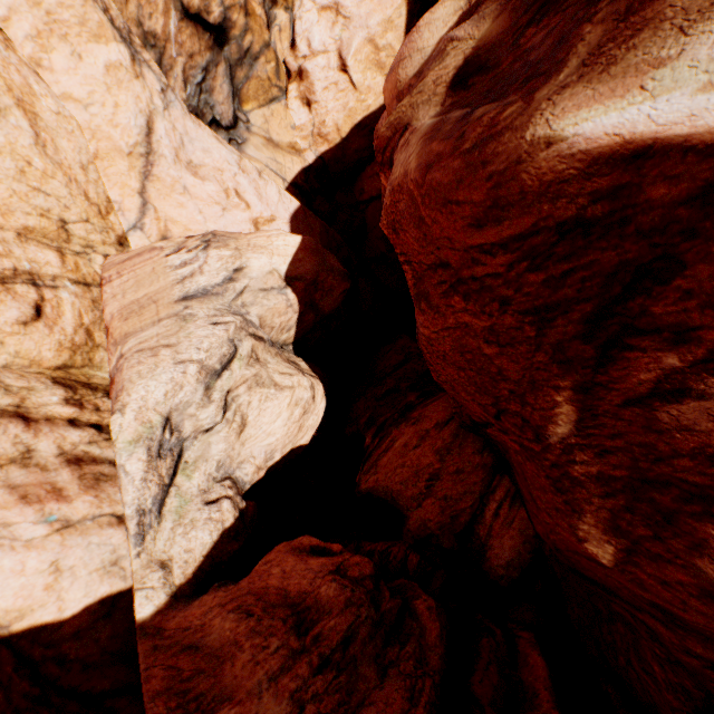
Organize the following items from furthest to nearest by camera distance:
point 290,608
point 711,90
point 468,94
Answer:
point 468,94
point 290,608
point 711,90

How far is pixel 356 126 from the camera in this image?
22359mm

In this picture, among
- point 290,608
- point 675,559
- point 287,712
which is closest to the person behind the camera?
point 675,559

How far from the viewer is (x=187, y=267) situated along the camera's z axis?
9945mm

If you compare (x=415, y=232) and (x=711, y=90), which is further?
(x=415, y=232)

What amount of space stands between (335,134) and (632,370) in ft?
77.2

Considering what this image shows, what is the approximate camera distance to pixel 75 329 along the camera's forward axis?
9641 millimetres

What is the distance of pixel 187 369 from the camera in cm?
827

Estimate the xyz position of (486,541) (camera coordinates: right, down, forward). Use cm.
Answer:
(391, 555, 1073)

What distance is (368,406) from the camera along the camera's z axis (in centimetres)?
1531

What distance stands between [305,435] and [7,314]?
814 centimetres

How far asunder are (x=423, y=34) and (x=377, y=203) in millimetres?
12936

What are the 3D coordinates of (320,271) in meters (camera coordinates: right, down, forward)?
(-1.15, -2.72, 11.37)

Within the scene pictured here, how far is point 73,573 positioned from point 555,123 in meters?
10.4

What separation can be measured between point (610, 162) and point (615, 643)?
28.7ft

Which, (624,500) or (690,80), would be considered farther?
(624,500)

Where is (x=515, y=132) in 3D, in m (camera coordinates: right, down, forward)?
(1.81, -2.56, 4.06)

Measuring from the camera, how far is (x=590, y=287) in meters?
4.28

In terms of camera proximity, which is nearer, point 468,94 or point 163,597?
point 163,597

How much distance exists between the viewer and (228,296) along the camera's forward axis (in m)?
9.88

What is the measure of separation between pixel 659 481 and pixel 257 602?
6477 millimetres

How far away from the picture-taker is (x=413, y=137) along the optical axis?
7.15 m

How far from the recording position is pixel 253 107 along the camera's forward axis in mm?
21172
